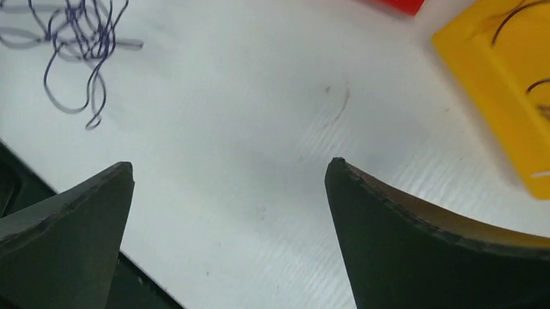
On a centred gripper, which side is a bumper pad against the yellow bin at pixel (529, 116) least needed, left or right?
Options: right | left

left

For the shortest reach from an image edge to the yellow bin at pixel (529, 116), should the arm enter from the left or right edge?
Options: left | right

right

